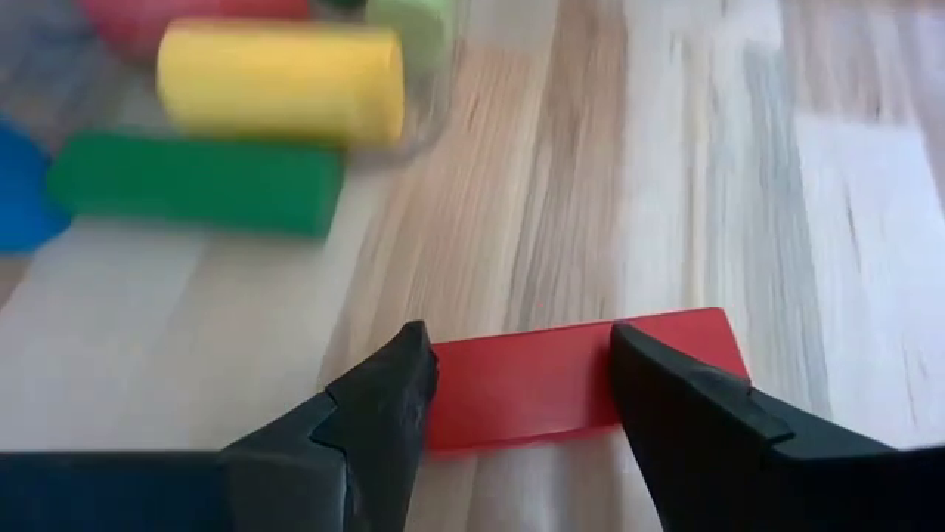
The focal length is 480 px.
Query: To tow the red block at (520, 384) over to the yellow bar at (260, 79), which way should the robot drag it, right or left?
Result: left
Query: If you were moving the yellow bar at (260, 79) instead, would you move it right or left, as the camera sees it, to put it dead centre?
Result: right
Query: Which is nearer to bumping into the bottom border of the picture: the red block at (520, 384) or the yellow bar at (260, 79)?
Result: the red block
